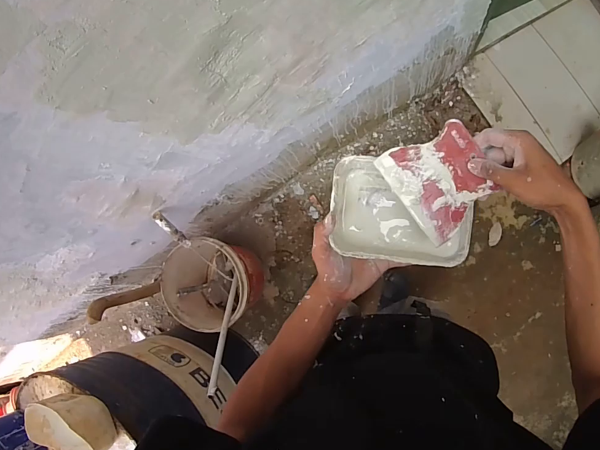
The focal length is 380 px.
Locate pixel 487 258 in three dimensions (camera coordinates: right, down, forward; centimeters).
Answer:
(74.8, 14.5, 138.1)

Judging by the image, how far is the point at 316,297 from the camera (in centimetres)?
47.1

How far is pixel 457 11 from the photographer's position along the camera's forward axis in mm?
894

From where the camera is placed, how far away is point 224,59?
641mm

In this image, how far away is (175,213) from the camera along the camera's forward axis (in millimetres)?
1160

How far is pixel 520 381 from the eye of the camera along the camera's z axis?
4.209 feet

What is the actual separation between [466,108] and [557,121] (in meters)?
0.429

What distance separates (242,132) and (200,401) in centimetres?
76.0

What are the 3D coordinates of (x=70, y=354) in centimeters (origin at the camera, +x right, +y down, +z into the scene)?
(-131.9, 74.9, 176.9)

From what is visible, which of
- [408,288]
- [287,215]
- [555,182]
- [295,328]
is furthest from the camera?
[287,215]

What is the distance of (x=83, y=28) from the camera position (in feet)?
1.291

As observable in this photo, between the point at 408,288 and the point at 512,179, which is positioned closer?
the point at 512,179

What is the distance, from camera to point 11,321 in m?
1.045

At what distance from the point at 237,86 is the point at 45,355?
1.853 meters

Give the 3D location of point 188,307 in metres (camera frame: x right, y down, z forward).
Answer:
(-0.418, 0.306, 1.337)

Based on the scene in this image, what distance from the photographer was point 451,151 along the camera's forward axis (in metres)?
0.377

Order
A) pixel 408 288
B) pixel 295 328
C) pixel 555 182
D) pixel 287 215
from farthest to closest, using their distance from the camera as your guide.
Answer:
pixel 287 215 → pixel 408 288 → pixel 295 328 → pixel 555 182

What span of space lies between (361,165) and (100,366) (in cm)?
81.3

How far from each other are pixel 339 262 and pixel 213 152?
61.5 cm

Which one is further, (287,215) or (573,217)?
(287,215)

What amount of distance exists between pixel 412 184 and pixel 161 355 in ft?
3.304

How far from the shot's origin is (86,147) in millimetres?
629
